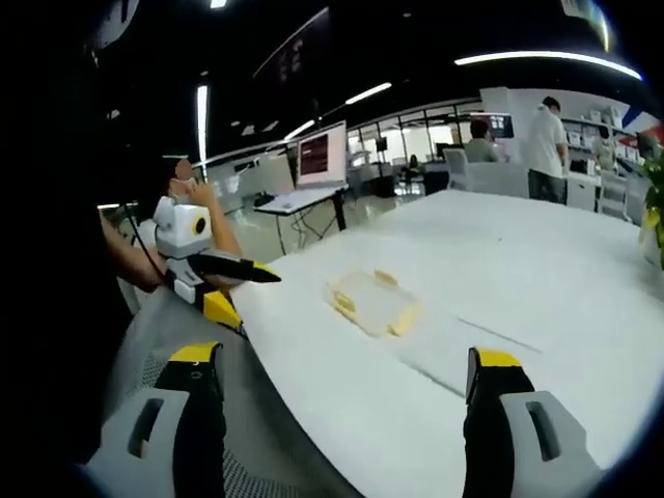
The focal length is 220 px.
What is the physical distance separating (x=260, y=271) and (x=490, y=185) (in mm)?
1463

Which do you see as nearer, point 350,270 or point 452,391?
point 452,391

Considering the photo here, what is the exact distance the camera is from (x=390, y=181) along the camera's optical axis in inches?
195.22

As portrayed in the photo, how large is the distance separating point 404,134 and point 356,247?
216.07 inches

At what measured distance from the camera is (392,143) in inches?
203.01

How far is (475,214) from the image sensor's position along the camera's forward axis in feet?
2.310

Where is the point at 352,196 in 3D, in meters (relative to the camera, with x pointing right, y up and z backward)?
(0.293, 1.348, -5.175)

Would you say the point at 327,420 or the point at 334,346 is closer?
the point at 327,420

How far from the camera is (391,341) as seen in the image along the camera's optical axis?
0.939 ft

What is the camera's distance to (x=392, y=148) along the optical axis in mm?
5198

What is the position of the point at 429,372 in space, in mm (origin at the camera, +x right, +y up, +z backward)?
(108, -146, -222)

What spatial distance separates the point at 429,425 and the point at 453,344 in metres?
0.122

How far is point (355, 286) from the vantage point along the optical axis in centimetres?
44.1

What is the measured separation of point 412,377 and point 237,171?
5.576m

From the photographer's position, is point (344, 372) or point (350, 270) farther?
point (350, 270)

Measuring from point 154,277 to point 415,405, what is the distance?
35.5 cm

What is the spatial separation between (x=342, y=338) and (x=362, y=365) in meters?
0.062

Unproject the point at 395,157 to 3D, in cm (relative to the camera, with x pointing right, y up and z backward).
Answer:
(145.4, 249.3, -523.7)

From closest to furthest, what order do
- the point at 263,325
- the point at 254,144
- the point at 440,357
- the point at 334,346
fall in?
the point at 440,357 < the point at 334,346 < the point at 263,325 < the point at 254,144

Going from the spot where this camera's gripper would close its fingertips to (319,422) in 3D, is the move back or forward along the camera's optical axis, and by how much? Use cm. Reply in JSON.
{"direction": "forward", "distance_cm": 6.2}

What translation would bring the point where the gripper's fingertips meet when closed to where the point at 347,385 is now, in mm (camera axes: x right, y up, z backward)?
(-3, -107, -106)

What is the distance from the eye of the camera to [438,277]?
0.403 m

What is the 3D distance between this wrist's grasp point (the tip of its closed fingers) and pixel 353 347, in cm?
18.4

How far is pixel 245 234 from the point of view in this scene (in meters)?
3.826

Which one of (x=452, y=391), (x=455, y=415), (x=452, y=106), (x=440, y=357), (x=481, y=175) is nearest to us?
(x=455, y=415)

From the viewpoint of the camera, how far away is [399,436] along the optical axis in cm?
15.7

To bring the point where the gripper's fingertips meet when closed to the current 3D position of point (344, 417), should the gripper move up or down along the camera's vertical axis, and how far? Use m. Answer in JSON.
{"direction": "down", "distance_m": 0.126}
